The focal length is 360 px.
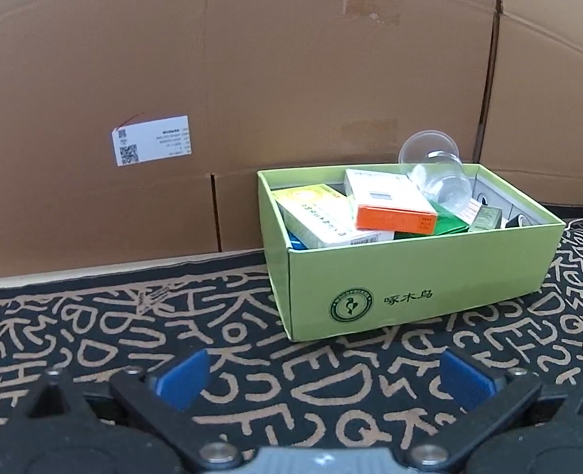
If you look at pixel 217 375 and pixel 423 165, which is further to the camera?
pixel 423 165

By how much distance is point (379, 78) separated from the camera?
35.4 centimetres

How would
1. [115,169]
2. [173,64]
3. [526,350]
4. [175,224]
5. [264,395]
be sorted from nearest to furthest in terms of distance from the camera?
[264,395]
[526,350]
[173,64]
[115,169]
[175,224]

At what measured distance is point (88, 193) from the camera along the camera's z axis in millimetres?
341

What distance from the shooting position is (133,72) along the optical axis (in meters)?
0.298

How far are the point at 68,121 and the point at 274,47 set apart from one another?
21.8cm

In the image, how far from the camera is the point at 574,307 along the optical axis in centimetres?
29.7

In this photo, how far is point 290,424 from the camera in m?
0.209

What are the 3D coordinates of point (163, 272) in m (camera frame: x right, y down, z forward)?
(-0.137, 0.036, 0.366)

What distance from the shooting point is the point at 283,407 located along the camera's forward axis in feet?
0.728

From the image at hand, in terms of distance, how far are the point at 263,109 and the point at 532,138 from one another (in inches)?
15.22

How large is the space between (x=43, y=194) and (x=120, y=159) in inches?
4.06

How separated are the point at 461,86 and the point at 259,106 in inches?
9.56

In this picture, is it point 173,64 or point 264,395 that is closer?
point 264,395

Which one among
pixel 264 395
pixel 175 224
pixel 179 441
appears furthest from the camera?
pixel 175 224

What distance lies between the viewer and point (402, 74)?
35.6 cm

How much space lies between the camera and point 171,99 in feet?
1.049

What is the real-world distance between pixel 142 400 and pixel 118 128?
12.43 inches

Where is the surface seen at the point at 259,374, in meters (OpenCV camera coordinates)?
(-0.025, 0.099, 0.249)

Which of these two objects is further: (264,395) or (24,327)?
(24,327)

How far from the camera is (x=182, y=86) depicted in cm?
31.6

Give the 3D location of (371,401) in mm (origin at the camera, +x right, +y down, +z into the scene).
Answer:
(54, 113, 224)

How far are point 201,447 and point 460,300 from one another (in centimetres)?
29.2
